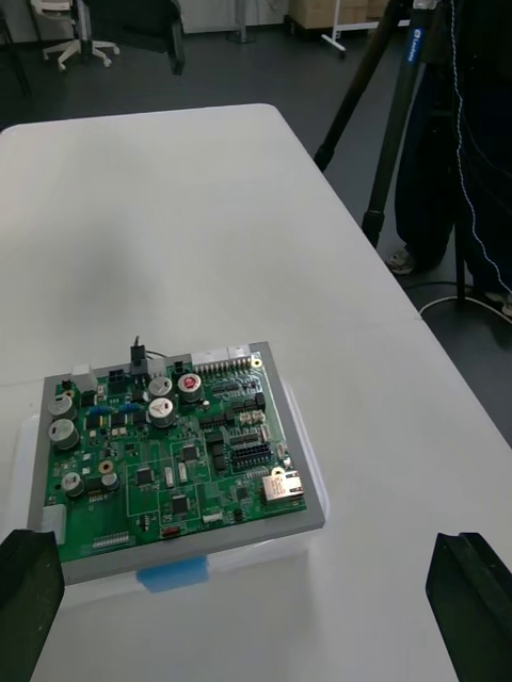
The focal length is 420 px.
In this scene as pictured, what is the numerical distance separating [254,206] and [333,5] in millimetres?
4457

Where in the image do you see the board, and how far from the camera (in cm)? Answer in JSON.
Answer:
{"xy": [172, 448], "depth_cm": 30.8}

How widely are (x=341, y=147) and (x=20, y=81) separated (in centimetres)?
257.1

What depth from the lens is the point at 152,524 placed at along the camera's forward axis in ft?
0.893

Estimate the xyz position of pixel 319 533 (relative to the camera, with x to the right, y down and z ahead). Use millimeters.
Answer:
(67, 185, 404)

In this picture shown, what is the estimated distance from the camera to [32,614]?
3.23 inches

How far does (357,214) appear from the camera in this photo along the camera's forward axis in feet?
7.054

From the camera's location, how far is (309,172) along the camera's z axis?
2.976 feet

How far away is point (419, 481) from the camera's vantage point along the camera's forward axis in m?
0.438

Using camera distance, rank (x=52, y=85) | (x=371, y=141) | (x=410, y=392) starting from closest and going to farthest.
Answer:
(x=410, y=392) < (x=371, y=141) < (x=52, y=85)

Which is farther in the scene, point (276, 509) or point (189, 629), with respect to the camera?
point (189, 629)

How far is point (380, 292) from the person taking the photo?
2.114 feet

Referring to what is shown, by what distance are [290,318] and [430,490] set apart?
11.27 inches

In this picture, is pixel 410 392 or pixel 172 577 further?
pixel 410 392

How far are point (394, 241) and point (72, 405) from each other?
1.914 meters

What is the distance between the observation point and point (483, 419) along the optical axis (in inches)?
19.26

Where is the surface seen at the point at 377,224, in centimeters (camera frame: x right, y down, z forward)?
(31.4, -29.2, 103.3)

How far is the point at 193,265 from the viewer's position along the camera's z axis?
68.4cm
